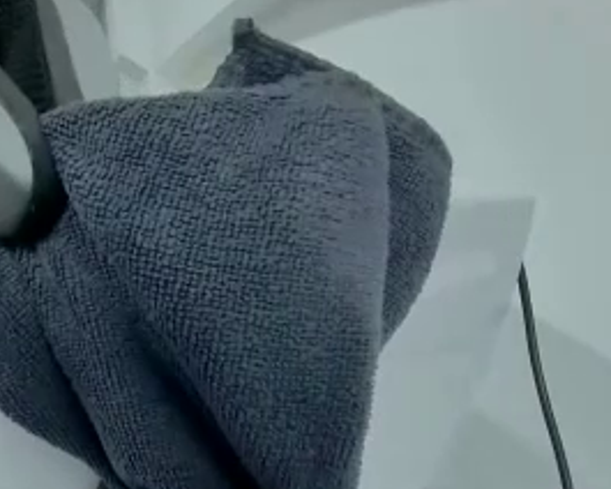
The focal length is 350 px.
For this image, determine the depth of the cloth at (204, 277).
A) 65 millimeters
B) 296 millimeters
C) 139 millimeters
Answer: A
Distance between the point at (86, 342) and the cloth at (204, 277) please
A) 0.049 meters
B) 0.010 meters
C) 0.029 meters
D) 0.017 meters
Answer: C
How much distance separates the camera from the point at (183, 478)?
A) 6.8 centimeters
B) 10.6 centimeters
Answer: A
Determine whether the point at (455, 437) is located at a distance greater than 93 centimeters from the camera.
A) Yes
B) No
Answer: B
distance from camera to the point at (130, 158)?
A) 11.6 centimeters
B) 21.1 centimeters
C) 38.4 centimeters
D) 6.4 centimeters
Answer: D
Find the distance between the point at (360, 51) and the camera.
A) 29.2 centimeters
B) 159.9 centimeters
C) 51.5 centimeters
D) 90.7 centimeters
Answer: D
